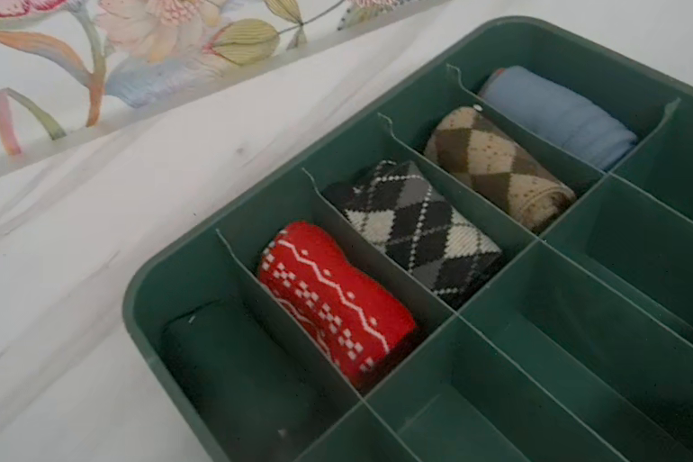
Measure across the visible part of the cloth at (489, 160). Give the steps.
Real size ≈ 8.5 cm
Edges: (439, 122), (559, 215)
Apparent size = √((559 - 439)² + (215 - 122)²) = 152 px
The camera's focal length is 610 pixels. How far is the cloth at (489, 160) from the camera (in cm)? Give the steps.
Distance = focal length · real size / apparent size = 610 · 8.5 / 152 = 34.1 cm
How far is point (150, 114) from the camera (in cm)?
57.0
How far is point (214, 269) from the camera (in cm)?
33.0
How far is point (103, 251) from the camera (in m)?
0.431
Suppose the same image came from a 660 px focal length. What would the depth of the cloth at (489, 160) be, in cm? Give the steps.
Distance = focal length · real size / apparent size = 660 · 8.5 / 152 = 36.9 cm
